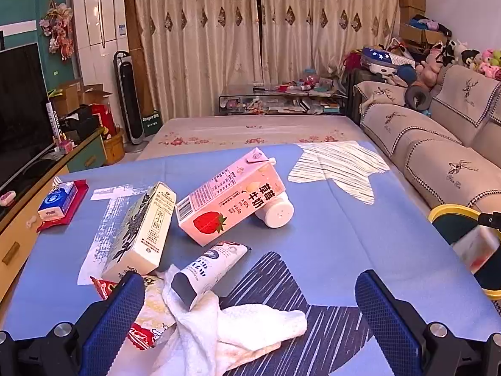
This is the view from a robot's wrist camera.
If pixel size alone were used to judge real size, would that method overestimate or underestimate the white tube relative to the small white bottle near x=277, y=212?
overestimate

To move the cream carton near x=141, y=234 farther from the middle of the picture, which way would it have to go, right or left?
left

